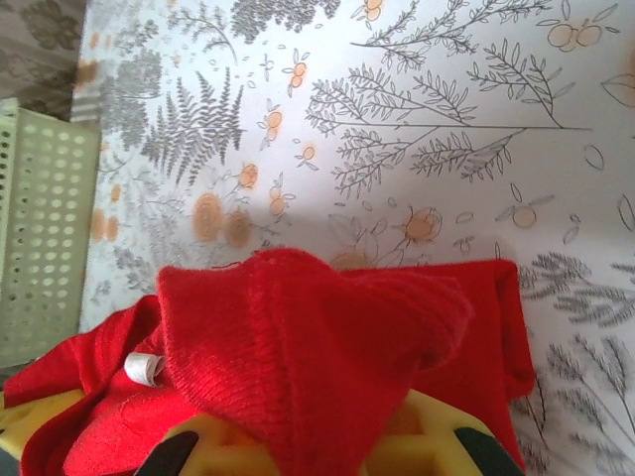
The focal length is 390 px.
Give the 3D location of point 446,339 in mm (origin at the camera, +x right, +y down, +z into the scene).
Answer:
(24, 19, 72)

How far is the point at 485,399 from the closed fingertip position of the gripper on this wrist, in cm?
8.2

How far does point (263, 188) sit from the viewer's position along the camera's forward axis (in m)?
0.272

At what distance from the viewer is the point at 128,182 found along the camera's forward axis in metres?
0.403

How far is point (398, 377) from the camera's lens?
0.070 meters

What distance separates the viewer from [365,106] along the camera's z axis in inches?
8.69

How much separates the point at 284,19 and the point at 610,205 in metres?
0.230

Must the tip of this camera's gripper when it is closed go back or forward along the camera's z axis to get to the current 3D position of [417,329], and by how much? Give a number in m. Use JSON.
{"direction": "back", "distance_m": 0.023}

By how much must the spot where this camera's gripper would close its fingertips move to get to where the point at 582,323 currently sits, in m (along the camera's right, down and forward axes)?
(0.102, -0.002, 0.057)

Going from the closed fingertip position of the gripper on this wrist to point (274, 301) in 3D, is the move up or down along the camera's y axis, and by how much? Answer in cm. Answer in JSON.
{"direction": "up", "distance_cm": 2.5}

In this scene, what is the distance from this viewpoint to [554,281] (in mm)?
158

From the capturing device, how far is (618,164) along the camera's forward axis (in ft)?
0.479

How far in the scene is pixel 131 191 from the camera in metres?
0.399

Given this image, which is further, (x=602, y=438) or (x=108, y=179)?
(x=108, y=179)

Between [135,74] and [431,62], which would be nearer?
[431,62]

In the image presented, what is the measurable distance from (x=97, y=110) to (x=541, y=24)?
480 mm

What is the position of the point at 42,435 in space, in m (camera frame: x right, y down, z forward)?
(-0.133, 0.094, 0.183)

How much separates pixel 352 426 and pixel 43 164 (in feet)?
1.551

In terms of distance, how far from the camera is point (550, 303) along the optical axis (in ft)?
0.518

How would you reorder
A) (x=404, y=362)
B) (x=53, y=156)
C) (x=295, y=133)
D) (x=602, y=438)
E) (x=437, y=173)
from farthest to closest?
1. (x=53, y=156)
2. (x=295, y=133)
3. (x=437, y=173)
4. (x=602, y=438)
5. (x=404, y=362)

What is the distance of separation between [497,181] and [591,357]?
80 mm

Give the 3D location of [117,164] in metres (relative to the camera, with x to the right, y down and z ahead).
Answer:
(-0.223, -0.081, 0.423)

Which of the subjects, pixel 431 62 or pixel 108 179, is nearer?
pixel 431 62

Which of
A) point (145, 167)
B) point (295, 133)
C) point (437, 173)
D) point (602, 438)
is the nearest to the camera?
point (602, 438)

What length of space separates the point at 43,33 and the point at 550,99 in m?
0.669

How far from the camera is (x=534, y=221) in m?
0.163

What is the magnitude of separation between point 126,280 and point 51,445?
8.97 inches
